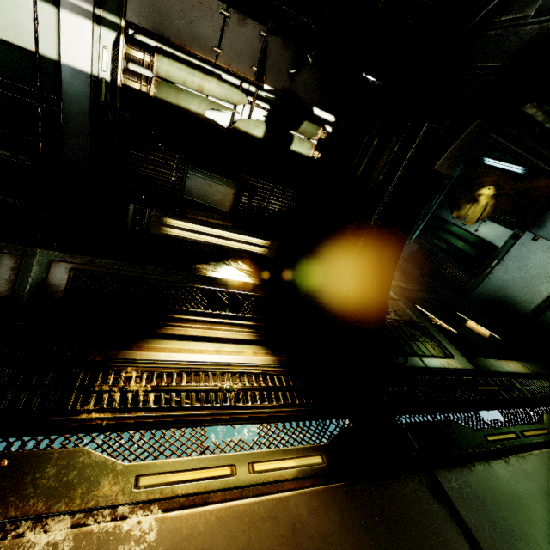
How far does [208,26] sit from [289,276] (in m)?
3.24

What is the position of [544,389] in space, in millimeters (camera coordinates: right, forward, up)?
(4558, 4652, -1941)

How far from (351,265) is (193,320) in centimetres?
239

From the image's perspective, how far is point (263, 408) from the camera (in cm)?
246

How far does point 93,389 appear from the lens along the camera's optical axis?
2094 millimetres

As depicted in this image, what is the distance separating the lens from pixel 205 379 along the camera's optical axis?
2.54 meters

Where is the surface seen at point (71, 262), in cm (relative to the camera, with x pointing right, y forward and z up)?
(-195, 264, 12)

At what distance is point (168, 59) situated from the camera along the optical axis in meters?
3.40

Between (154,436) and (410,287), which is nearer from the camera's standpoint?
(154,436)

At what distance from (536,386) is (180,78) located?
7.26 meters

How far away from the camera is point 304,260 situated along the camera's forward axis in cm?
439

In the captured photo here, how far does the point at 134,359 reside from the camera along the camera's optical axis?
7.91ft

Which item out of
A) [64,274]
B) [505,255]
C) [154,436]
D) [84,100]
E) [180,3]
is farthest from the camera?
[505,255]

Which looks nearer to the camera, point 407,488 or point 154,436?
point 154,436

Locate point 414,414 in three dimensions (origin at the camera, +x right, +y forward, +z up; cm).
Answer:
(162, 320, -162)

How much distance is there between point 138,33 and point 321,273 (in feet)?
12.8

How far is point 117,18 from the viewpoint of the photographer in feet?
10.2

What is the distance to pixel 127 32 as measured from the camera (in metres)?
3.29

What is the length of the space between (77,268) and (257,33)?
3536mm

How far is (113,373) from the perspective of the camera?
228cm

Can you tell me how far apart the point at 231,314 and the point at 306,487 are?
69.6 inches

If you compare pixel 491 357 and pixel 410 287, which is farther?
pixel 410 287

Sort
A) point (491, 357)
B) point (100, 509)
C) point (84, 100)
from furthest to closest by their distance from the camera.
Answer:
point (491, 357), point (84, 100), point (100, 509)
